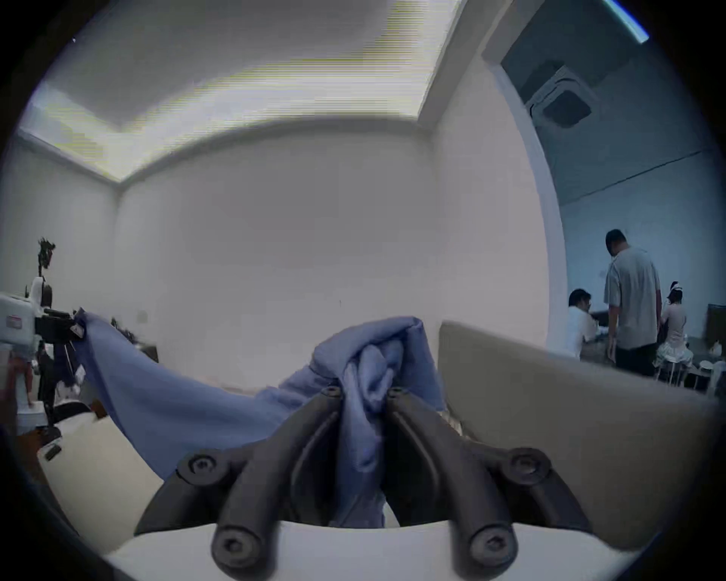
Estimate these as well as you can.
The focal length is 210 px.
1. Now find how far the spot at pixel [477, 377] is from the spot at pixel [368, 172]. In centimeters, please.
139.0 cm
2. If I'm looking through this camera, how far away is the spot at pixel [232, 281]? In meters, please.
1.293 m
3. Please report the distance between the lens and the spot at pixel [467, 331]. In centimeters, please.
98.6 cm
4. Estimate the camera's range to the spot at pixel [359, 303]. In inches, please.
52.2 in
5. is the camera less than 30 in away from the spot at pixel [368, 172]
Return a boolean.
False
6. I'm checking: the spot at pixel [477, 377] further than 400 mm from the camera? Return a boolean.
True
